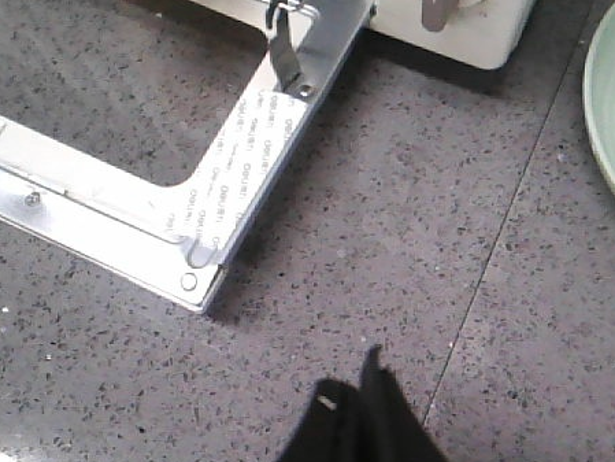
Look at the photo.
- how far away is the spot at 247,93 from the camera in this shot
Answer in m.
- That's 0.296 meters.
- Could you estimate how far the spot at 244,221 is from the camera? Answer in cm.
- The camera is 26.7 centimeters from the spot at 244,221.
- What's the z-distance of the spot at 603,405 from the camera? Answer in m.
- Maybe 0.270 meters.
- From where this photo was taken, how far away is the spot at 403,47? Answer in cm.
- It's roughly 34.9 centimeters from the lens.
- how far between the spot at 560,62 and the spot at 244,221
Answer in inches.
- roughly 7.5 inches
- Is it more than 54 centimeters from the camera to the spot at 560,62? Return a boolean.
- False
